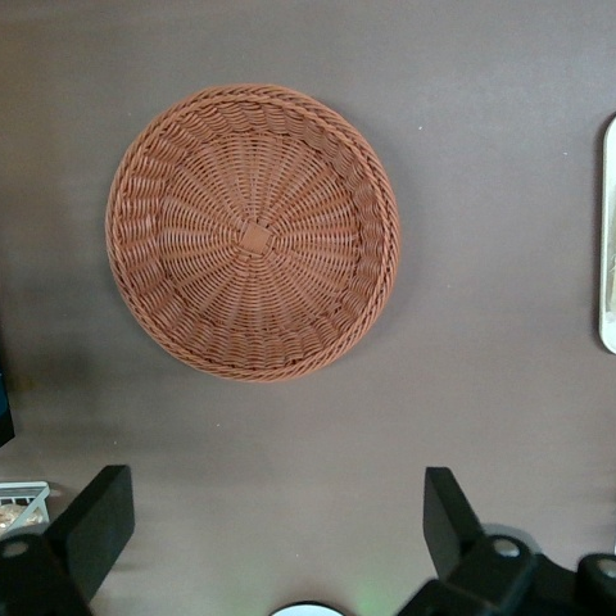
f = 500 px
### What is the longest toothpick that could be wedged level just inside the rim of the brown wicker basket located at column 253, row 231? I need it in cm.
27.5 centimeters.

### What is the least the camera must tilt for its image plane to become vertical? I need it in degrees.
74°.

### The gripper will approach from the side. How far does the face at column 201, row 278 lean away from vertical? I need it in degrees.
87°.

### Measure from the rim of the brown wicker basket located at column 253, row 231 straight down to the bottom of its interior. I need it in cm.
4.3 centimeters.

